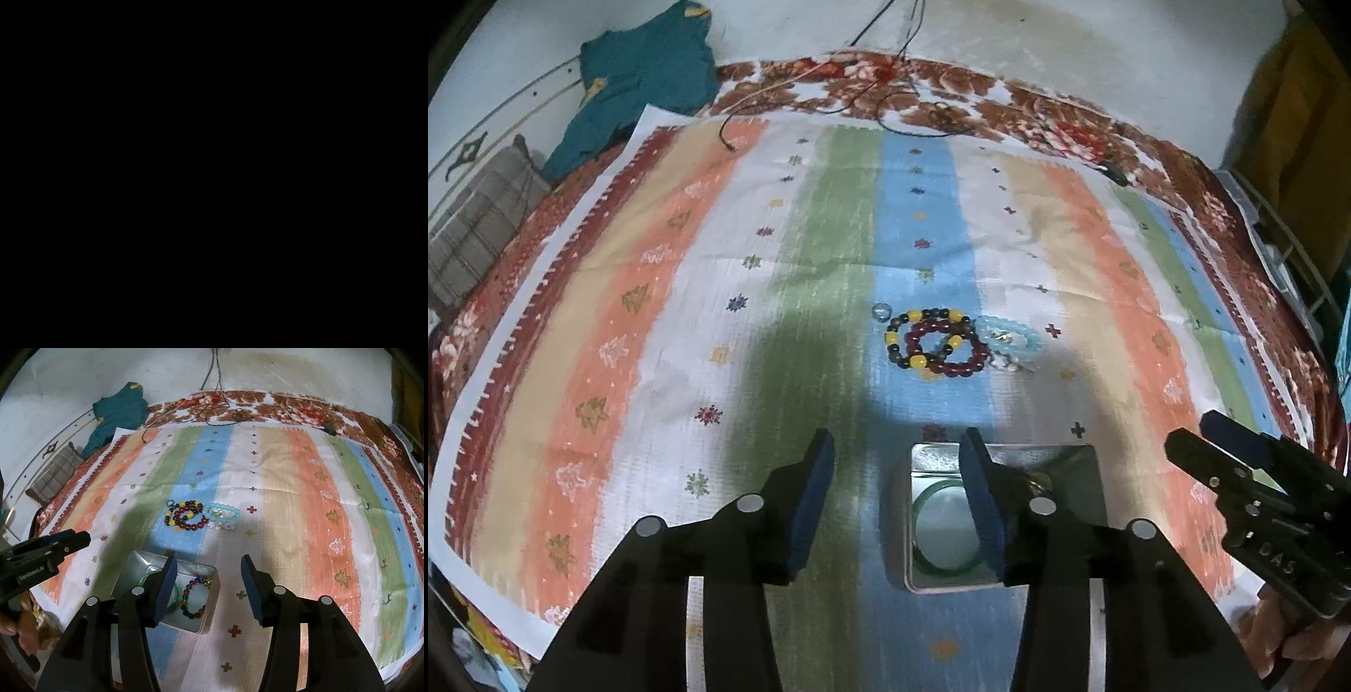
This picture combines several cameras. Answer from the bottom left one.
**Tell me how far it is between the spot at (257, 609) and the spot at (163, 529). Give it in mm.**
roughly 292 mm

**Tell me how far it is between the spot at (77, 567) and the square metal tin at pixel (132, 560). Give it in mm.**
roughly 227 mm

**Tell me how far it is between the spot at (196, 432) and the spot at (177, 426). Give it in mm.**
roughly 149 mm

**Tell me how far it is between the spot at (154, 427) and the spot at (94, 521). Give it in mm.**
roughly 577 mm

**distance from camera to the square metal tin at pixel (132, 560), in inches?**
roughly 9.3 in

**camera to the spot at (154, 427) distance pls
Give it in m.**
roughly 0.699 m

